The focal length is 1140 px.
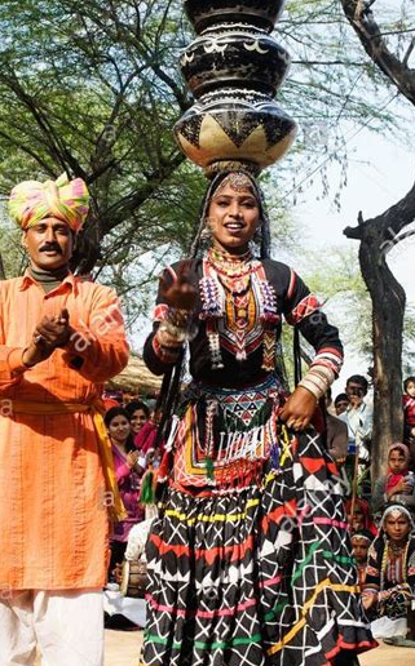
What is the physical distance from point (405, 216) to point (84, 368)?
8062mm

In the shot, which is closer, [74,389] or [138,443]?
[74,389]

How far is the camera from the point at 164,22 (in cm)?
1391

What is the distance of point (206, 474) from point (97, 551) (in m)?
0.75

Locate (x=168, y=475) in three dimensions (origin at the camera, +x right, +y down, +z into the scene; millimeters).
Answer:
(-138, 508, 4059)

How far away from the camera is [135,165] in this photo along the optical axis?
16543mm

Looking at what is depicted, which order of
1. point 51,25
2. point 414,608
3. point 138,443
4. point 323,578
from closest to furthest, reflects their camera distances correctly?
point 323,578 → point 414,608 → point 138,443 → point 51,25

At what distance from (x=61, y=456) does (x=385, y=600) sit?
412 centimetres

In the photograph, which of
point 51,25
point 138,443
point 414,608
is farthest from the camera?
point 51,25

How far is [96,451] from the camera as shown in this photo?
4.53 metres

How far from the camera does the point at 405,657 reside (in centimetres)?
677

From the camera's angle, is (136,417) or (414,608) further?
(136,417)

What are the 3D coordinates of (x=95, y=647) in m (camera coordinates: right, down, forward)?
(-0.43, 1.21, 4.37)

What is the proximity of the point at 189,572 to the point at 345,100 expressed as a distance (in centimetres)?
1188

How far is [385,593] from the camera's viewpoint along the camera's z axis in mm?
7888

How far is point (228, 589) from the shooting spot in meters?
3.86

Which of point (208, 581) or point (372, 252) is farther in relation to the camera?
point (372, 252)

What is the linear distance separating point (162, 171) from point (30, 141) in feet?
7.81

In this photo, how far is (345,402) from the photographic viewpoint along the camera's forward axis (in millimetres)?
12097

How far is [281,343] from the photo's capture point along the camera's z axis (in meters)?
4.14

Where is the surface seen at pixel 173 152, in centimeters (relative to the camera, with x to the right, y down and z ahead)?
(-44, -236, 1498)

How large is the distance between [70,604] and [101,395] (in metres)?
0.85

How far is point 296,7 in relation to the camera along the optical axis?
1508 cm
